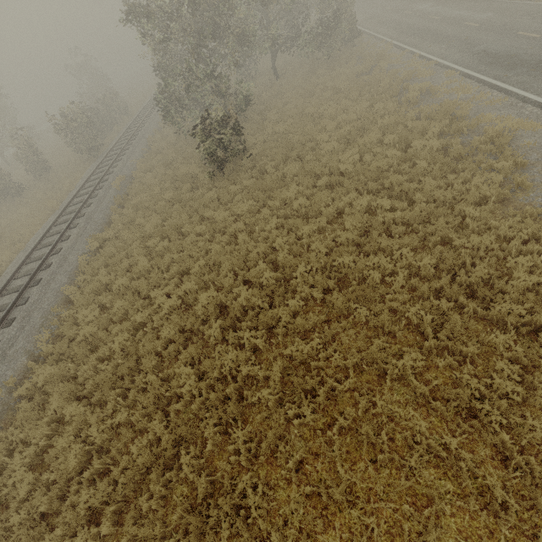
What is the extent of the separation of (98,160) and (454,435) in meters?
28.4

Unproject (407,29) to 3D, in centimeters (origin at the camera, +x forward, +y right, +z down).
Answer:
(2094, 1057, -1868)

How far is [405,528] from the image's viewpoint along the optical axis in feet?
14.0

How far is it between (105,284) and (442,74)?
1970cm

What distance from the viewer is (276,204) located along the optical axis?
10742mm

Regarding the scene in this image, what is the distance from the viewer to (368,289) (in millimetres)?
7242

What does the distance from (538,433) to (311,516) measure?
3.95 meters

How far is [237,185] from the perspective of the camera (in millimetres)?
12750

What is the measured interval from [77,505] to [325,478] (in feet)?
18.8

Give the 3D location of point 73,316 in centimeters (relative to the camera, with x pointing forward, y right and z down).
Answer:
(1055, -770, 176)

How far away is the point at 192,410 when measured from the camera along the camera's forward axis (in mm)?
6738

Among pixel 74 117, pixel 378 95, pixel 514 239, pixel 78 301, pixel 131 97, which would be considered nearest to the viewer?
pixel 514 239

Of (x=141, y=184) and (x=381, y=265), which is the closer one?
(x=381, y=265)

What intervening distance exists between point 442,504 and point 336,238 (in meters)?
6.21

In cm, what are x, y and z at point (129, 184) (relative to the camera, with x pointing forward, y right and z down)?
(1739, -910, -557)

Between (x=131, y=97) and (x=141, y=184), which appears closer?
(x=141, y=184)

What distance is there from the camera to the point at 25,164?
24062mm

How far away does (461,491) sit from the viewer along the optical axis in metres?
4.39

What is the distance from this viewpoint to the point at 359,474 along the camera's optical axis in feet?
15.9

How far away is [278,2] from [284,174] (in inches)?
485

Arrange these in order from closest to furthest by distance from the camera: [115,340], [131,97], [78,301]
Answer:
[115,340]
[78,301]
[131,97]
